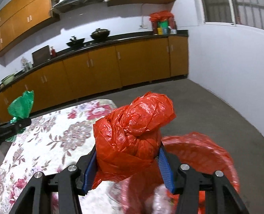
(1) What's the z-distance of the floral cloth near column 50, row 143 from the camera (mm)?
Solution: Seen from the camera, the floral cloth near column 50, row 143 lies at a depth of 360 mm.
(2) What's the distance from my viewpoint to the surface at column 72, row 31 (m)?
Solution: The range from the camera to the surface at column 72, row 31 is 1.638 m.
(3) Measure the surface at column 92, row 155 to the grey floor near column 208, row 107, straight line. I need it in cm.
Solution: Measured in 3D, the distance from the surface at column 92, row 155 to the grey floor near column 208, row 107 is 143.5 cm.
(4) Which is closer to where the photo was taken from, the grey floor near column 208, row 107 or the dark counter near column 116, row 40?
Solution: Out of the grey floor near column 208, row 107 and the dark counter near column 116, row 40, closest to the camera is the grey floor.
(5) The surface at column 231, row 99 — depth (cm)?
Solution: The depth of the surface at column 231, row 99 is 110.4 cm.
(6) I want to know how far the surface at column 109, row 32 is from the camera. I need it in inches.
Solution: In this image, the depth of the surface at column 109, row 32 is roughly 61.2 in.
